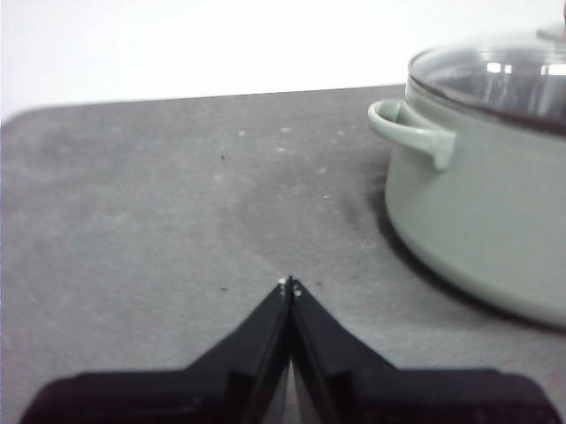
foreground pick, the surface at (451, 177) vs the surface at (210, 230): surface at (451, 177)
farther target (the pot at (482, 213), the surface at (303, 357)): pot at (482, 213)
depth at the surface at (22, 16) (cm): 63.4
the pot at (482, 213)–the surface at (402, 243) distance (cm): 11.3
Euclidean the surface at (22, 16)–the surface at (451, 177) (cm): 71.0
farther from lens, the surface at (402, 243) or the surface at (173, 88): surface at (173, 88)
